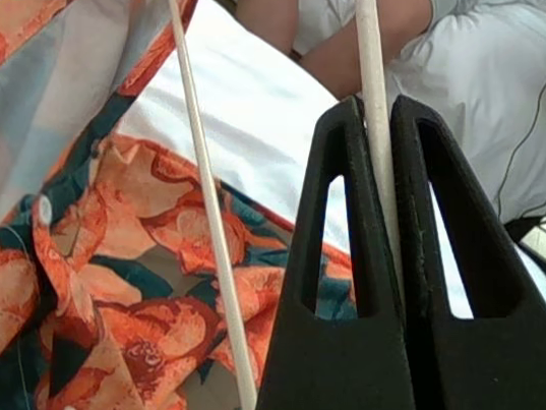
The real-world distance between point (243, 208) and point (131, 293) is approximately 0.11m.
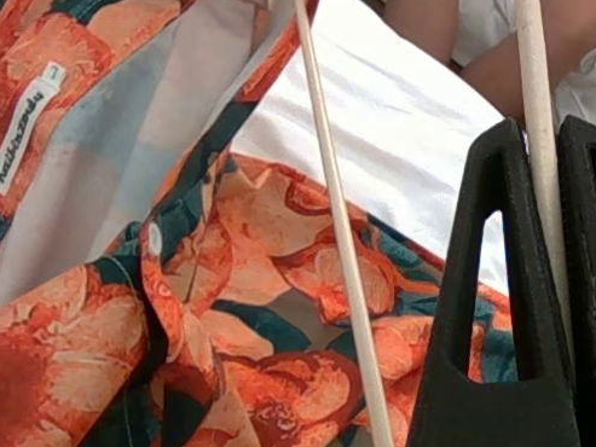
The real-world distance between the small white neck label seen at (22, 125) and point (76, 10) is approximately 0.06m.
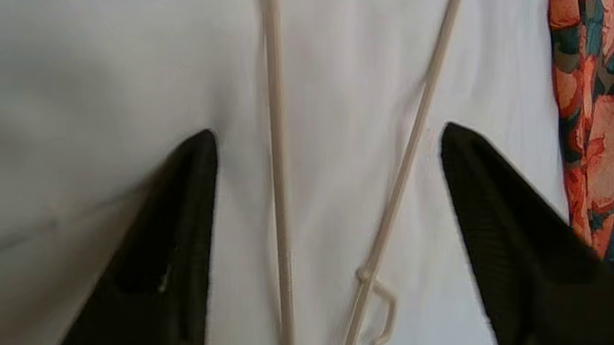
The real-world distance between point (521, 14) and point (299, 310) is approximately 0.20m.
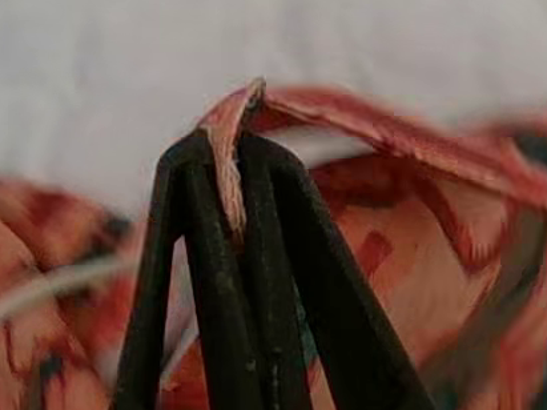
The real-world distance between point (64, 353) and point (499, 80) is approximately 0.30m.
